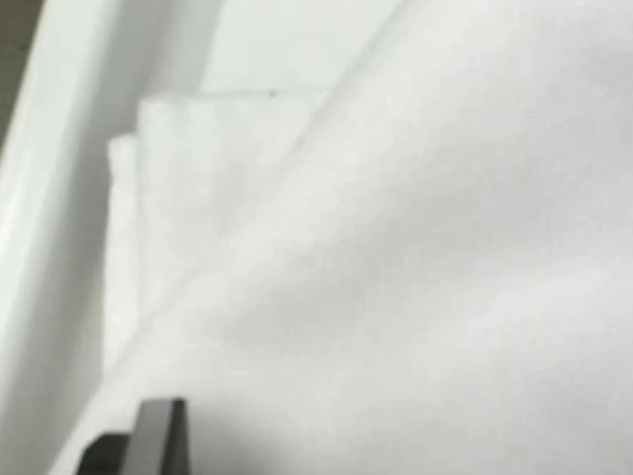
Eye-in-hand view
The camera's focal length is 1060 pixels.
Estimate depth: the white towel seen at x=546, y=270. As far as I can tell, the white towel seen at x=546, y=270 is 16.3 centimetres from the camera.
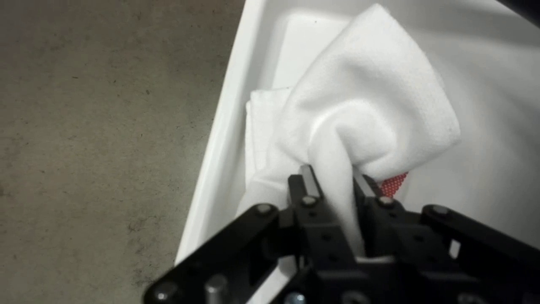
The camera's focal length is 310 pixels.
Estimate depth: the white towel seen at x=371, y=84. As far as I can tell, the white towel seen at x=371, y=84 is 15.0 centimetres from the camera.
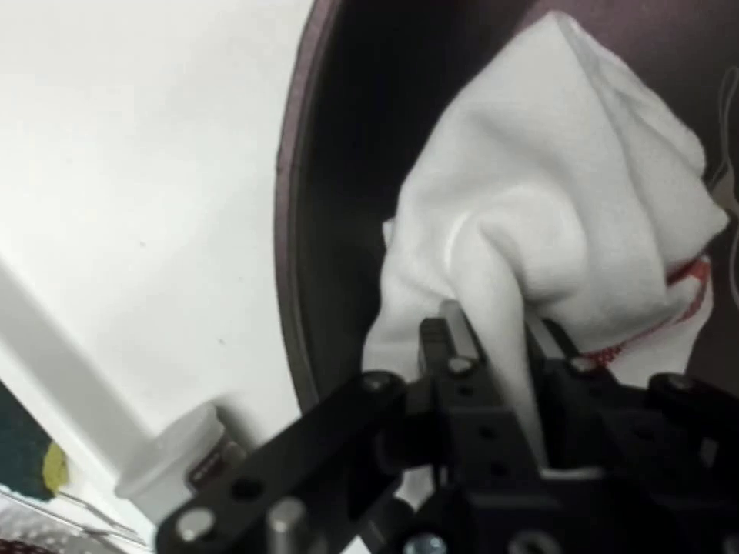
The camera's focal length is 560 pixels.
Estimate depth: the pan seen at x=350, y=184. As far as I can tell, the pan seen at x=350, y=184 is 18.2 centimetres from the camera.
